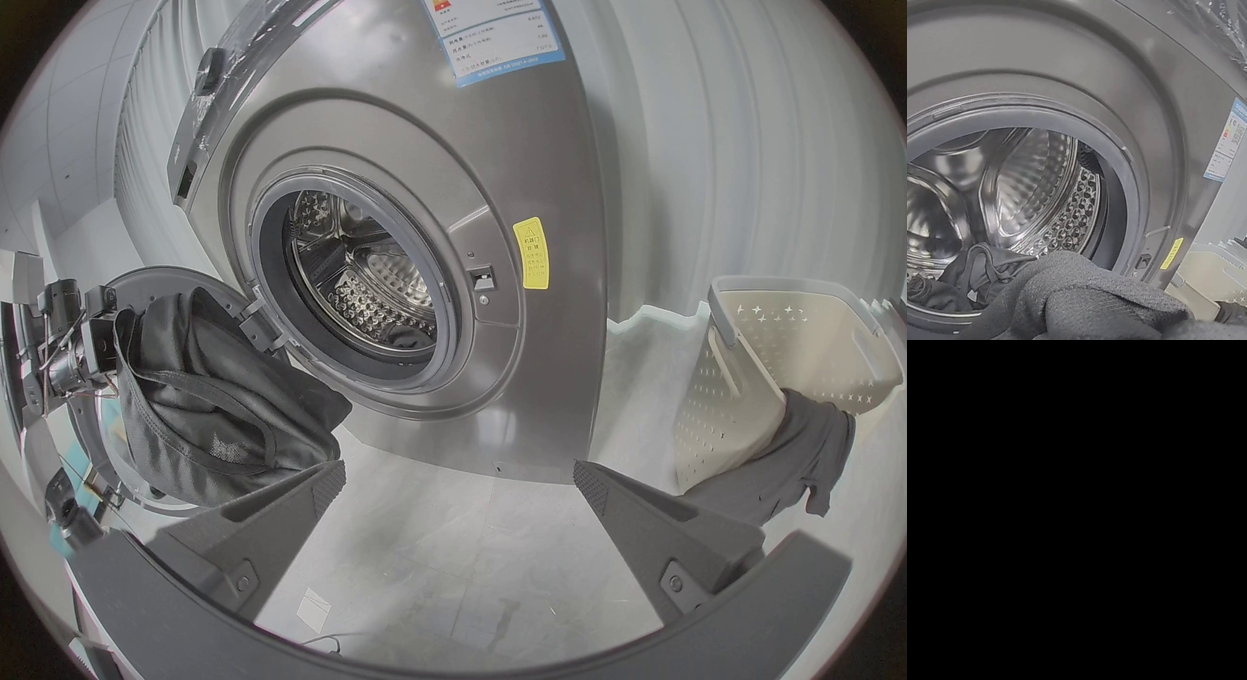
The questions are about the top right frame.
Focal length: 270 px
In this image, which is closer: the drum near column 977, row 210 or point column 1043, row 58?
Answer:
Point column 1043, row 58 is nearer the lens.
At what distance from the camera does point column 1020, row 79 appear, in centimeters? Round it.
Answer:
Roughly 19 centimeters.
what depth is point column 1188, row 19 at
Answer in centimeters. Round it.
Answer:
Around 23 centimeters.
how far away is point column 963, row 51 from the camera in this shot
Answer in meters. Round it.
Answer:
Point column 963, row 51 sits about 0.16 meters away.
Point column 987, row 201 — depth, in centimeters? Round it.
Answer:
The depth is 52 centimeters.
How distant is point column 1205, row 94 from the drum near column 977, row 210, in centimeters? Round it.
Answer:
Around 44 centimeters.
